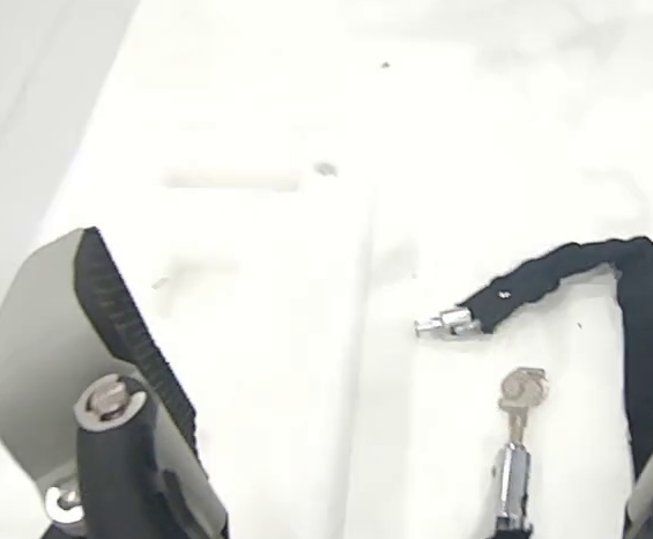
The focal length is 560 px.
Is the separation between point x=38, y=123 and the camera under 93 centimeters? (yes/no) no
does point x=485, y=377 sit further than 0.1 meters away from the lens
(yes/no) yes
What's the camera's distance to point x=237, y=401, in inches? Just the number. 12.0
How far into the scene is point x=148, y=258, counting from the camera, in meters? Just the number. 0.364
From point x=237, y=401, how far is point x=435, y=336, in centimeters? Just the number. 12.3
